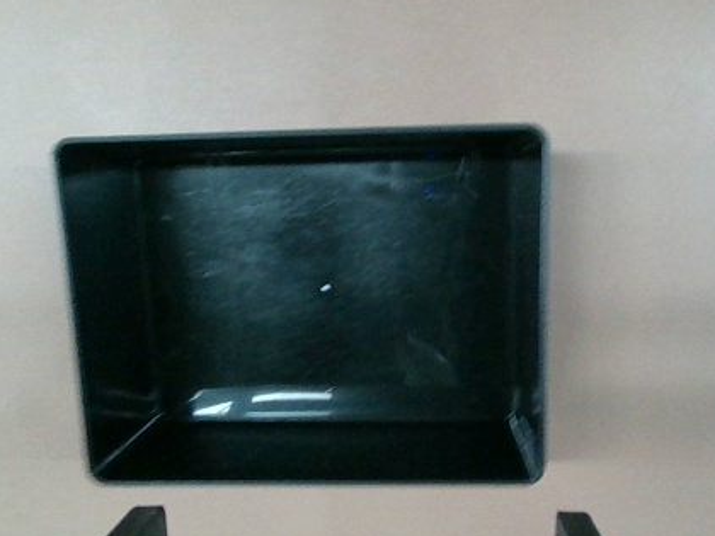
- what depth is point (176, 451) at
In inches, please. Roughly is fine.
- 20 inches
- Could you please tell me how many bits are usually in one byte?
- Eight bits
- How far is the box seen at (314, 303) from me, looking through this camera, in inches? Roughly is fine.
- 21 inches
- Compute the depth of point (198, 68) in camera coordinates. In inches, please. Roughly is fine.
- 21 inches
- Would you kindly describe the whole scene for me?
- A dark rectangular plastic bin with rounded corners sits on a plain, pale pinkish-beige surface, seen from above. Its glossy inside shows some light reflections and scuffs, along with a tiny white speck near the middle. Dark gripper tips poke in at the bottom edge of the picture.
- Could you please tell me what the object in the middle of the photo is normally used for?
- Holding or storing things
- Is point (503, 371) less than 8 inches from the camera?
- nope
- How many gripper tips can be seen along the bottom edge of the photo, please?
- Two
